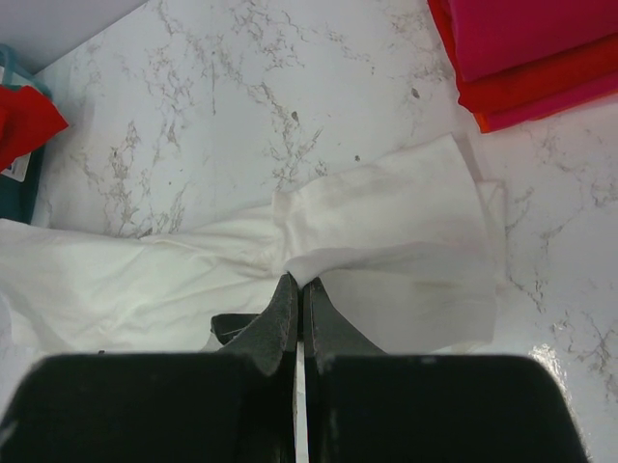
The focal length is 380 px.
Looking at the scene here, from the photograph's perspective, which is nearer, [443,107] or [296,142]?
[443,107]

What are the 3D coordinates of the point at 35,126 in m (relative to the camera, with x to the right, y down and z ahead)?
(-0.393, -0.153, 0.539)

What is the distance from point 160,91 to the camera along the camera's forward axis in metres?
0.53

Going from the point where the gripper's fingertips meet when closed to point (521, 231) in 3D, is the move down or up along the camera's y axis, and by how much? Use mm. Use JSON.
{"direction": "up", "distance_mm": 21}

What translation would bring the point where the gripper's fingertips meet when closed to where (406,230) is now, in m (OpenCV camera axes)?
(0.085, -0.023, 0.168)

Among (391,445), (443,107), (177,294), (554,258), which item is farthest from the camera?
(177,294)

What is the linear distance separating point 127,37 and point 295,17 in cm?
32.6

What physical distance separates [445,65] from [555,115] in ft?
0.34

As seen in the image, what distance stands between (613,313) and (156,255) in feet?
1.34

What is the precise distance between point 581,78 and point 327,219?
21.1 cm

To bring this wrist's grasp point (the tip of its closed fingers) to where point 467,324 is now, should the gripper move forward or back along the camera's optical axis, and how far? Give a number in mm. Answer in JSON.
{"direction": "forward", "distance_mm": 137}

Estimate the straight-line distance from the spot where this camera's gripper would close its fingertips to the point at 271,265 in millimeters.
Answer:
224

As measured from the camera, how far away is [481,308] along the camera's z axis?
0.28m

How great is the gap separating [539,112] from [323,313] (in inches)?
10.29

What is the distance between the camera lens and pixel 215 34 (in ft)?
1.66

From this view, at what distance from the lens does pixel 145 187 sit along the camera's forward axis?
0.50 metres

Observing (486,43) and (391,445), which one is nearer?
(391,445)

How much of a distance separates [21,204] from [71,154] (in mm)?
113

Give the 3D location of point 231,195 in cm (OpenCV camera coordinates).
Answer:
(-8.6, -4.2, 42.5)

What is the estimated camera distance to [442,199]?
1.012 feet

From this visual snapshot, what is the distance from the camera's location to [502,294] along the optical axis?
0.921 ft

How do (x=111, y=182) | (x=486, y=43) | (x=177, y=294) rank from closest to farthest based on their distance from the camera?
(x=486, y=43), (x=177, y=294), (x=111, y=182)

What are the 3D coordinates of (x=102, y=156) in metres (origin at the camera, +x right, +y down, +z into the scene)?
(-0.306, -0.113, 0.559)

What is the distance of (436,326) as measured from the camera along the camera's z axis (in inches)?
11.34

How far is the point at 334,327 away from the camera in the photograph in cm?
9.2

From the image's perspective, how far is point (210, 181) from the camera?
44.5 centimetres

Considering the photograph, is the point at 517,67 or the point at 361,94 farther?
the point at 361,94
